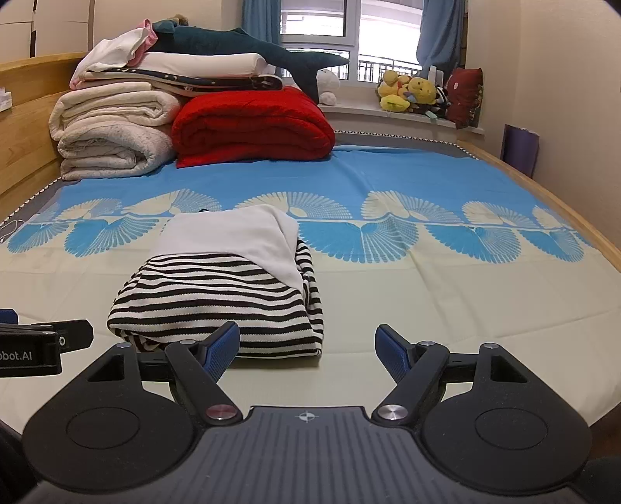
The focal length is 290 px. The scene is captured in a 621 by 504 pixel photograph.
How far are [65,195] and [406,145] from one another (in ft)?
4.844

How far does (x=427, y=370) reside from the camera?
0.241ft

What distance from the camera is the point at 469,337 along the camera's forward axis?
1.201 ft

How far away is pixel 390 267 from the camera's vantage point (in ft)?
1.668

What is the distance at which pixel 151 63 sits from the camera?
0.824 meters

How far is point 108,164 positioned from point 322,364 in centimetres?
107.1

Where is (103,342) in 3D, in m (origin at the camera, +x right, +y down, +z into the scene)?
(-0.294, 0.119, 0.336)

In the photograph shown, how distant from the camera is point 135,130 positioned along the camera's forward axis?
83.9 cm

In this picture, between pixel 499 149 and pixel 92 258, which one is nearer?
pixel 92 258

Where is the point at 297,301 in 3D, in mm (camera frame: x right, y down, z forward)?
(-10, 49, 345)

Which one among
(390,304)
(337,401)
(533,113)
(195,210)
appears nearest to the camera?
(337,401)

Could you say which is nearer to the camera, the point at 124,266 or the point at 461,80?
the point at 124,266

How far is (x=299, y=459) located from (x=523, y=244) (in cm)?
77.8

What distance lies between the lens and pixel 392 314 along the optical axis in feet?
1.349

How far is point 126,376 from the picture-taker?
0.063m

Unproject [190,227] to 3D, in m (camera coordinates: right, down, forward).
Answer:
(-0.186, -0.054, 0.443)

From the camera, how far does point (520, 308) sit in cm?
40.4

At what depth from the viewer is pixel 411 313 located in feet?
1.353

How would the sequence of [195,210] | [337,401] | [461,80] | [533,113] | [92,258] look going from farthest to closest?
[461,80]
[533,113]
[195,210]
[92,258]
[337,401]

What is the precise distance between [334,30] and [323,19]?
125mm

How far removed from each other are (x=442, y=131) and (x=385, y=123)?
34.8 centimetres

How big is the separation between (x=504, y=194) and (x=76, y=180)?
165.2 cm

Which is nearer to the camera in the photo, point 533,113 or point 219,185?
point 219,185
